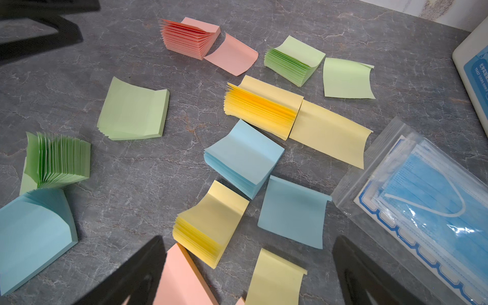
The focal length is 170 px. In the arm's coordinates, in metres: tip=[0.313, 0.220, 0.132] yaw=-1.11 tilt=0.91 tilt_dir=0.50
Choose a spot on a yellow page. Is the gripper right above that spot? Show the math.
Yellow page: pixel (277, 280)
Going straight down, the gripper lands at: (253, 241)
Offset right in the image: about 0.027 m
Offset up in the image: about -0.035 m
Image right, in the arm's axes = (cos(yaw), sin(yaw)) = (cos(-1.11), sin(-1.11)) = (0.445, -0.896)
Image up, in the arm's axes = (-sin(yaw), cos(yaw)) = (0.896, 0.445)
Move = offset right * image right + offset up * image up = 0.027 * (0.445, -0.896) + (-0.035) * (0.896, 0.445) = (-0.019, -0.040) m
Target = tip + move = (0.313, 0.220) + (-0.019, -0.040) = (0.294, 0.180) m
Length of the move = sqrt((-0.019)^2 + (-0.040)^2) = 0.044 m
Lined up (within 0.02 m)? 0.044 >= 0.02, so no
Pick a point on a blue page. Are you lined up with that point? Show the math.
Blue page: pixel (292, 211)
Going straight down, the gripper lands at: (253, 241)
Offset right in the image: about 0.050 m
Offset up in the image: about 0.032 m
Image right, in the arm's axes = (cos(yaw), sin(yaw)) = (cos(-1.11), sin(-1.11)) = (0.445, -0.896)
Image up, in the arm's axes = (-sin(yaw), cos(yaw)) = (0.896, 0.445)
Move = offset right * image right + offset up * image up = 0.050 * (0.445, -0.896) + 0.032 * (0.896, 0.445) = (0.051, -0.031) m
Target = tip + move = (0.313, 0.220) + (0.051, -0.031) = (0.364, 0.189) m
Length of the move = sqrt(0.051^2 + (-0.031)^2) = 0.060 m
Lined up (within 0.02 m)? 0.060 >= 0.02, so no
